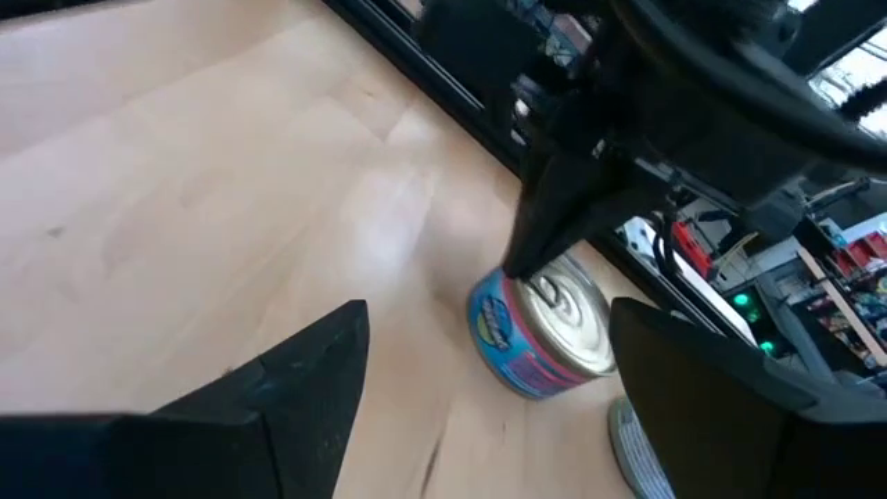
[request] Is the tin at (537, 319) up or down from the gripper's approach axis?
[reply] It's down in the gripper's frame.
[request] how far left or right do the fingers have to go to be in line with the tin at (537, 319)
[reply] My estimate is 3.8 centimeters right.
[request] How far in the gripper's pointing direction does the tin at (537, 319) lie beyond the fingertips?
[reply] 10.1 centimeters in the pointing direction.
